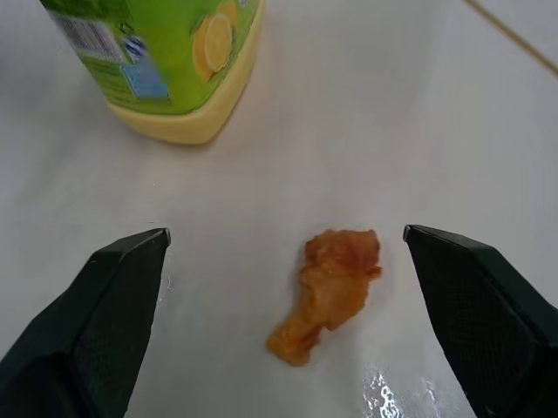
Prompt: Quick one: depth of the small fried-chicken toy at (326, 292)?
A. 0.03 metres
B. 0.16 metres
C. 0.09 metres
D. 0.05 metres
Response: B

Prompt: Say which is nearer to the lens: the surface at (91, 48) or the surface at (95, 303).
A. the surface at (95, 303)
B. the surface at (91, 48)
Response: A

Prompt: From this vantage point, how far off is the surface at (346, 312)?
A. 0.16 metres
B. 0.27 metres
Response: A

Prompt: I want to know how far the surface at (298, 360) is from the camera.
A. 0.15 metres
B. 0.23 metres
C. 0.48 metres
D. 0.33 metres
Response: A

Prompt: Is it the case that the surface at (399, 395) lies farther from the camera than the surface at (204, 129)?
A. Yes
B. No
Response: B

